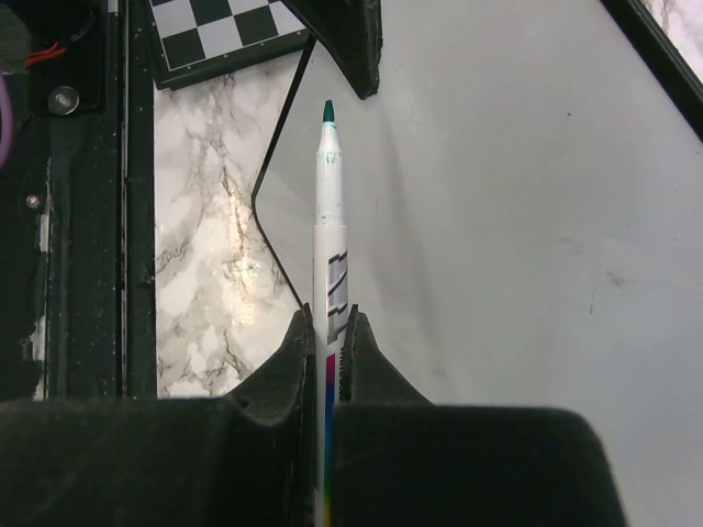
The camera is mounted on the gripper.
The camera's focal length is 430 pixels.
**Measure the point at 101,271 to the point at 331,261, straight line. Give it in m.**
It's about 0.348m.

**Work out how far the point at 23,255 is from the point at 320,345. Give it in m.**
Approximately 0.402m.

**What is the true 3D distance from the point at 180,295 to the point at 175,193, in m?**
0.096m

**the depth at the point at 23,255, in m?**
Maybe 0.387m.

**closer to camera: the point at 320,345 or the point at 175,193?**
The point at 320,345 is closer to the camera.

**is the point at 180,295 more distant from the lens than the point at 331,261**
yep

**Range to the point at 142,249, in m?**
That's 0.392m.

**Compute the depth of the point at 101,271 in camera coordinates. Give it in m.**
Its depth is about 0.387m.

